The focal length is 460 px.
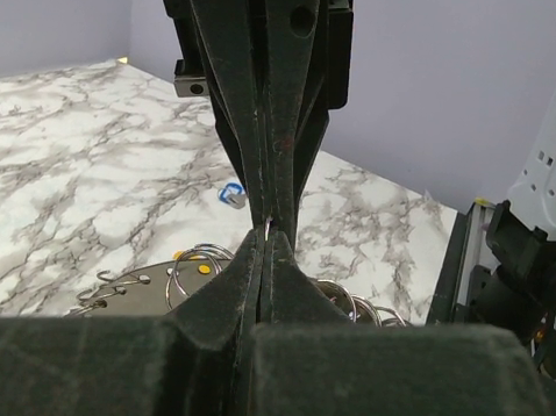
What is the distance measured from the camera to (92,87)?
76.2cm

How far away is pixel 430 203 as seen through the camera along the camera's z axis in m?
0.720

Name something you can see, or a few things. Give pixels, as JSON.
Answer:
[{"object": "keyring", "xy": [176, 275]}]

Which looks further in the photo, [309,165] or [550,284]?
[550,284]

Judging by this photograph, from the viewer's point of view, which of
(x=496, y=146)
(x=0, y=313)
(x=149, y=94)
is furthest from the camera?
(x=149, y=94)

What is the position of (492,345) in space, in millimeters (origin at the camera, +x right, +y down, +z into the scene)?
(16, 10, 33)

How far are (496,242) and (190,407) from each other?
18.16 inches

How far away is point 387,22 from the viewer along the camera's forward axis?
0.702 meters

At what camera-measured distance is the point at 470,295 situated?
0.535 m

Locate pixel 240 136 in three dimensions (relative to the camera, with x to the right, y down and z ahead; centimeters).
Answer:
(-1.3, -2.4, 15.2)

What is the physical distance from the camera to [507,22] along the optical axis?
634 millimetres

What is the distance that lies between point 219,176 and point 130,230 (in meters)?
0.174

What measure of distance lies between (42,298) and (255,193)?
31.3cm

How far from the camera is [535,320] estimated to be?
460 millimetres

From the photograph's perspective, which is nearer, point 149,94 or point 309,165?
point 309,165

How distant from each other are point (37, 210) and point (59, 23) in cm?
44.4

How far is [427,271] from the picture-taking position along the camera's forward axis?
56.2cm

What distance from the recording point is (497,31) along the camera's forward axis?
64.5 centimetres
